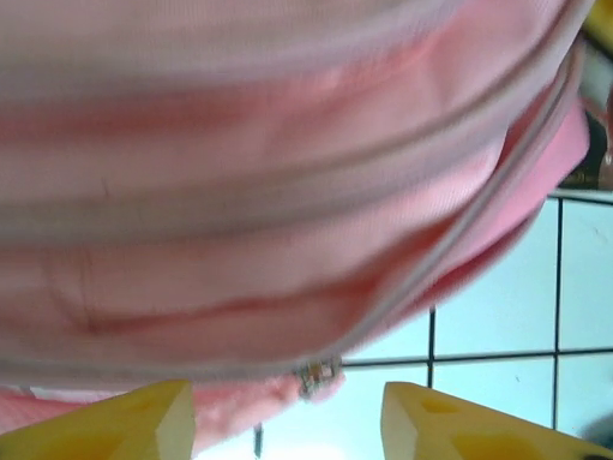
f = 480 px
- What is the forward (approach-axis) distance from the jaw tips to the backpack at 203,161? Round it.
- 0.03 metres forward.
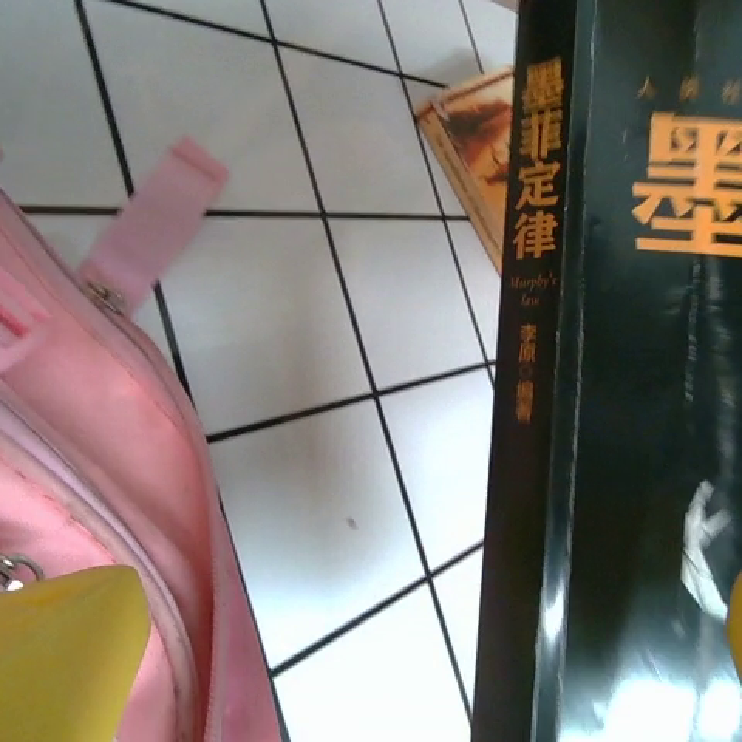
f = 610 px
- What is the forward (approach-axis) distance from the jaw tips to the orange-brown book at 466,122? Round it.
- 0.37 metres forward.
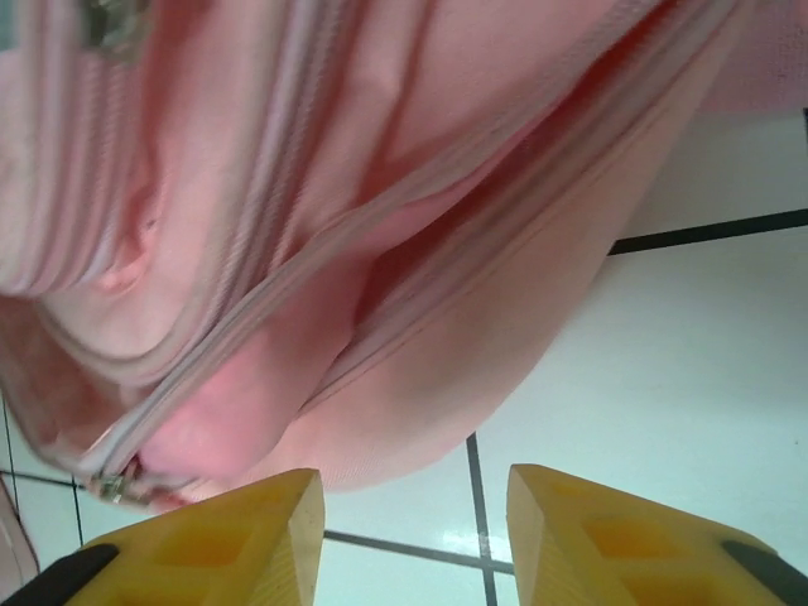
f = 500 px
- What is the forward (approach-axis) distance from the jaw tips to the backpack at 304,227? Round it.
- 0.03 metres forward.
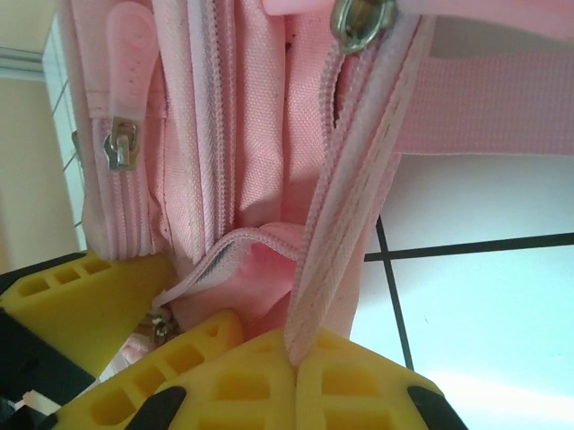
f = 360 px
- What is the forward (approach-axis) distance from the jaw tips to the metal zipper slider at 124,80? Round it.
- 0.06 metres forward.
